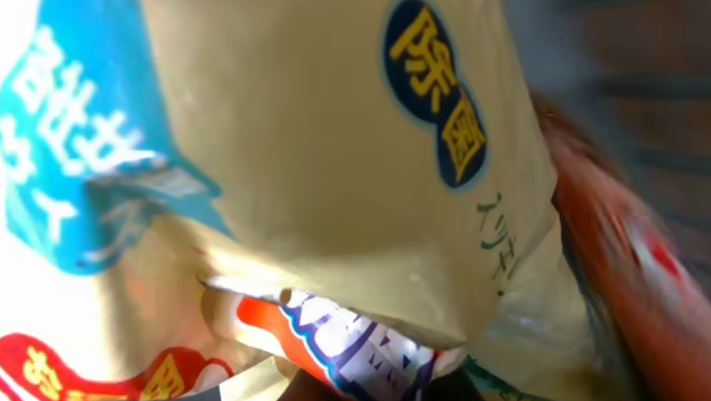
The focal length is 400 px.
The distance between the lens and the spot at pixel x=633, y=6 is 4.3 inches.
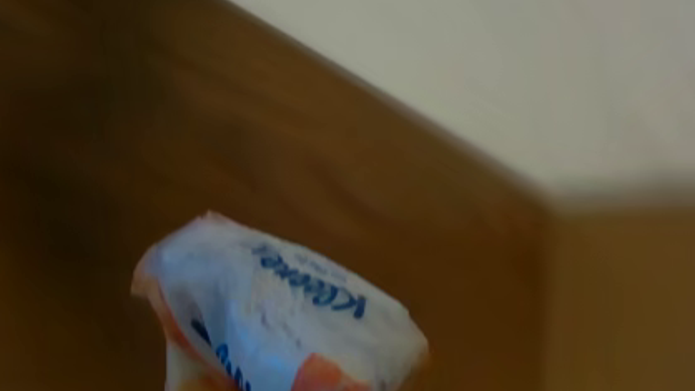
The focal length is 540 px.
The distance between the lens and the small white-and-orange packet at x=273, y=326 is 3.2 inches.
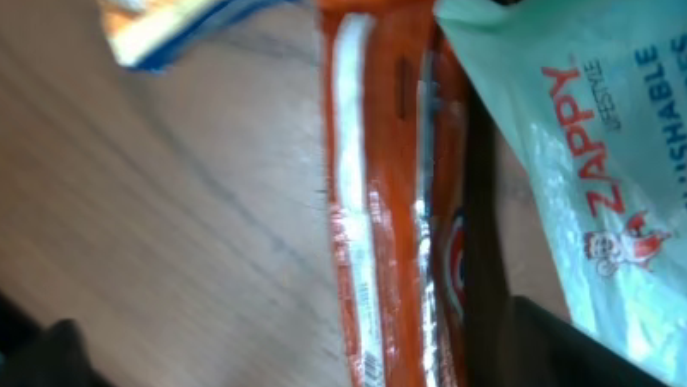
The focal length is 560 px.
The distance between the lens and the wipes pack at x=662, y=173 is 4.5 inches.
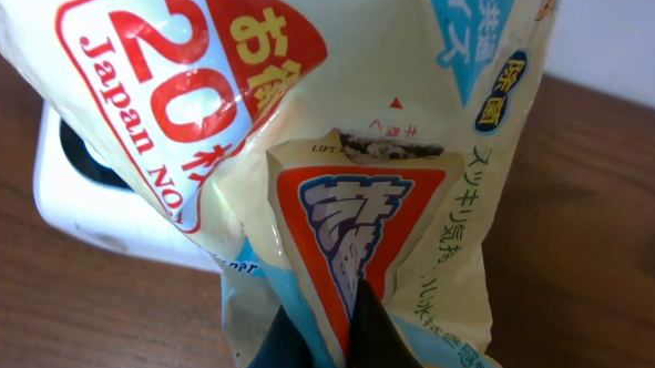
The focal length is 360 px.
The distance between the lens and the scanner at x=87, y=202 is 3.8 inches.
